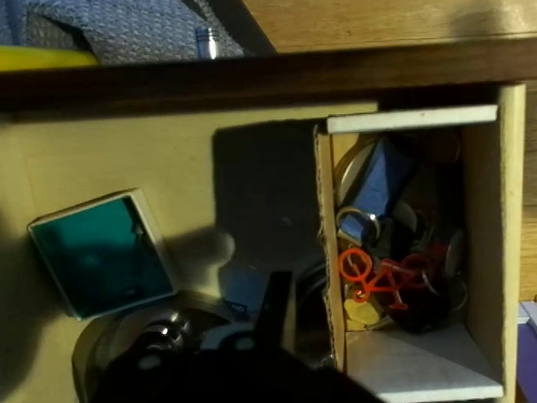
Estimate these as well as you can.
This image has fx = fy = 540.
Question: i wonder if the teal-topped box at (103, 257) is wider than 100mm
1. No 2. Yes
Answer: 1. No

